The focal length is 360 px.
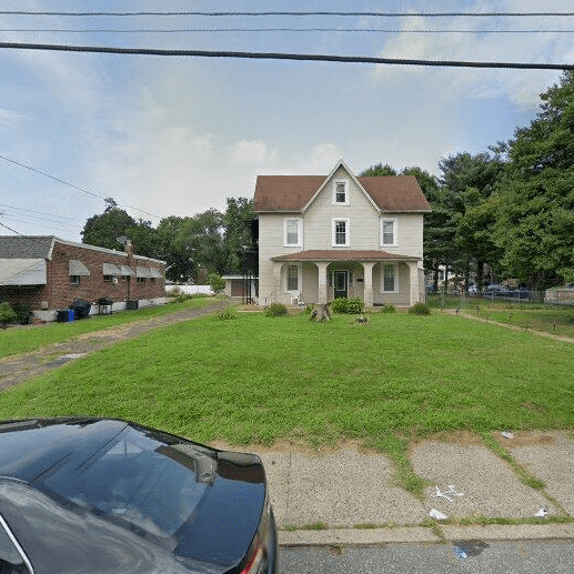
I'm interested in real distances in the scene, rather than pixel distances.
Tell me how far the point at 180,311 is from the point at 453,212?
26928 millimetres

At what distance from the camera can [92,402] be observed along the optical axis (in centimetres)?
642

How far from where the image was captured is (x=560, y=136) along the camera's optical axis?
48.3ft

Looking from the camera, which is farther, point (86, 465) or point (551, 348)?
point (551, 348)

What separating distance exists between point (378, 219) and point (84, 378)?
63.3 feet

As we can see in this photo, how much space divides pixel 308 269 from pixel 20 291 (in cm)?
1631

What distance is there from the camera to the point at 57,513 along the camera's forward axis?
6.17ft

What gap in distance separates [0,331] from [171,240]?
5024cm

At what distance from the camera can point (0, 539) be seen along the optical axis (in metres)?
1.79

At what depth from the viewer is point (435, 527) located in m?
3.26

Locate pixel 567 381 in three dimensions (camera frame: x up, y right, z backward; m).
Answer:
(-1.83, 5.46, -6.82)

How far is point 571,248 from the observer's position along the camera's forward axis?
14.1 metres

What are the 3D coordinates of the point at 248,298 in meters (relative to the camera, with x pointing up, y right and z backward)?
(-0.84, -2.94, -27.65)

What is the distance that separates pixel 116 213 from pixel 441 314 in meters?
69.6

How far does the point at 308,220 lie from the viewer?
75.2 ft

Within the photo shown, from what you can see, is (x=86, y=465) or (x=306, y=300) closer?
(x=86, y=465)

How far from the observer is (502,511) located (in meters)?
3.45

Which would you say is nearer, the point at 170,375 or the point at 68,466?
the point at 68,466

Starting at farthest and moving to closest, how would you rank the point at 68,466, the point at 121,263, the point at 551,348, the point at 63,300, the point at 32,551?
the point at 121,263 > the point at 63,300 > the point at 551,348 > the point at 68,466 > the point at 32,551

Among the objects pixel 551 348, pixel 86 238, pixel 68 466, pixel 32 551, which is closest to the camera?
pixel 32 551

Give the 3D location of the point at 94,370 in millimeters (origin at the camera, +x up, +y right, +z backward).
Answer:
(-1901, -4384, -8422)

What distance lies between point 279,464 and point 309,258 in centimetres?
1733

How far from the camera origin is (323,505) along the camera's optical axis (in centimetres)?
363
